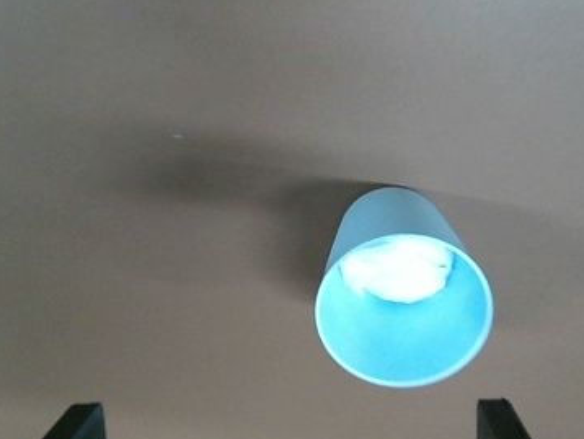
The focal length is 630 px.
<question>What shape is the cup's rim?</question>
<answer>The cup's rim is round.</answer>
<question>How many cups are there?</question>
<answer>One cup</answer>
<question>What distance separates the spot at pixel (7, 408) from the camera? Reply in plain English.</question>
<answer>That's 41.7 cm.</answer>
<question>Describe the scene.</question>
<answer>A light blue cup sits on a plain grey-brown surface with its open end facing the camera. There is a bright white patch or object inside it, and shadows fall on the surface around it. Two dark gripper tips show at the bottom edge.</answer>
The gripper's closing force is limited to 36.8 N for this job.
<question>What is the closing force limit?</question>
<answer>36.8 N</answer>
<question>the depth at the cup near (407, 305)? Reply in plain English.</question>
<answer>I'd estimate 33.3 cm.</answer>
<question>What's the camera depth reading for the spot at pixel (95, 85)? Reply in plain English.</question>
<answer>Looks like 32.1 cm.</answer>
